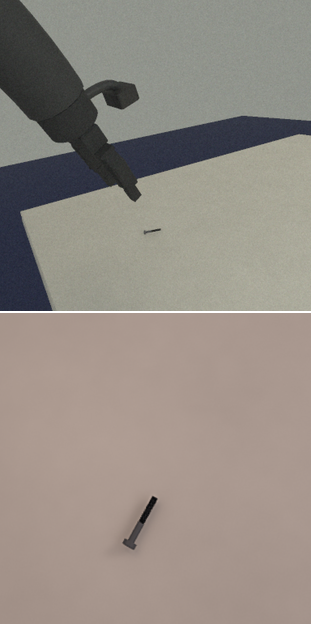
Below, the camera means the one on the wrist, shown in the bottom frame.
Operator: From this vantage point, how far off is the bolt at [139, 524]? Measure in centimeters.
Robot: It's about 23.7 centimeters away.
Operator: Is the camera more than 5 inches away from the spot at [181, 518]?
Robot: Yes
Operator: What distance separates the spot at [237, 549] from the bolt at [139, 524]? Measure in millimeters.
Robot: About 53 millimeters.
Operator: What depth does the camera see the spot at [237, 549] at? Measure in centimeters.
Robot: About 23.3 centimeters.
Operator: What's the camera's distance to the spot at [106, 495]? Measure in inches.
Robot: I'd estimate 9.8 inches.
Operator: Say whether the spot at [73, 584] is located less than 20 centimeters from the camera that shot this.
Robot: No
